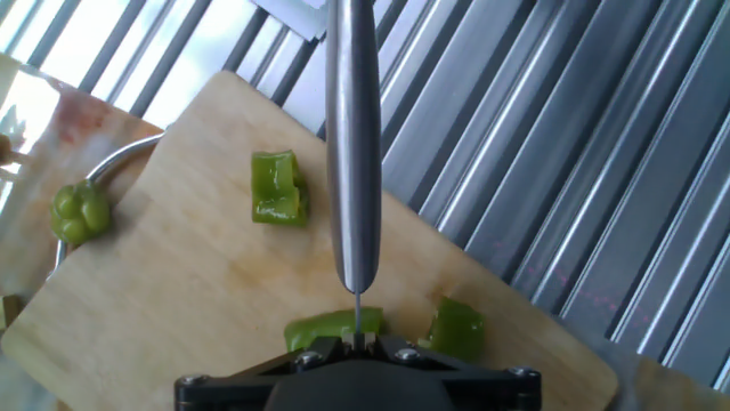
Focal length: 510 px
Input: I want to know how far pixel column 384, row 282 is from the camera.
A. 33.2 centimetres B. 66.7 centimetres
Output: A
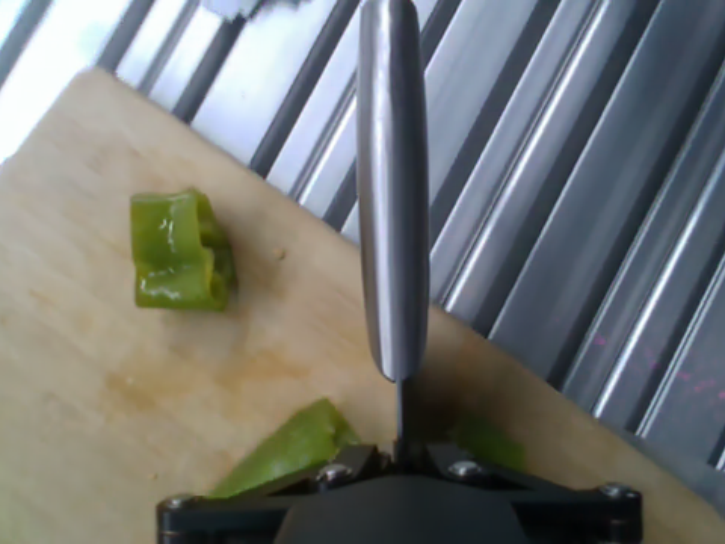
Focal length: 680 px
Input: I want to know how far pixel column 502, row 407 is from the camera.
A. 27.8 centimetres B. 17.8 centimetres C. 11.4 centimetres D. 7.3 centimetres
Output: A
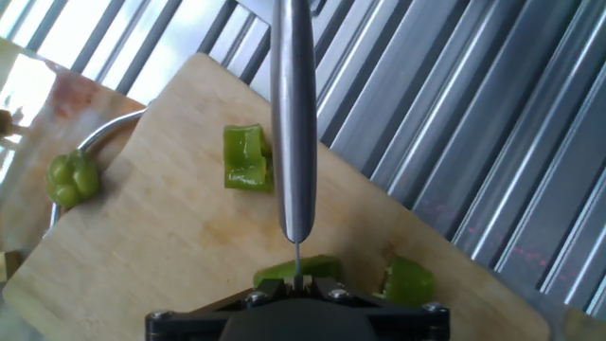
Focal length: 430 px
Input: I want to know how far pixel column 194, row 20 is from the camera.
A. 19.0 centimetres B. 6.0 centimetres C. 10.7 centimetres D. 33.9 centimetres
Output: D
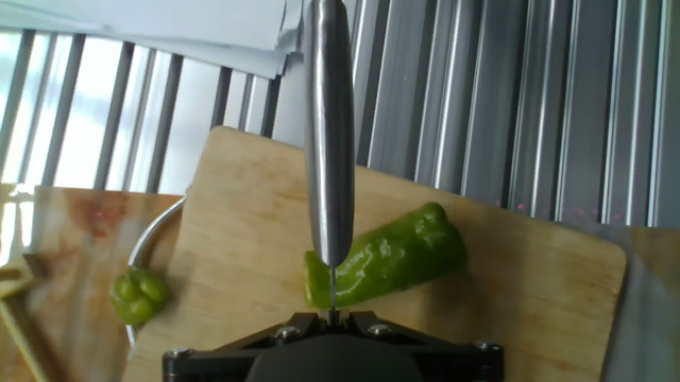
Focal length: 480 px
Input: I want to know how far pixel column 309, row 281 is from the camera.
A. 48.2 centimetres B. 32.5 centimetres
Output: B
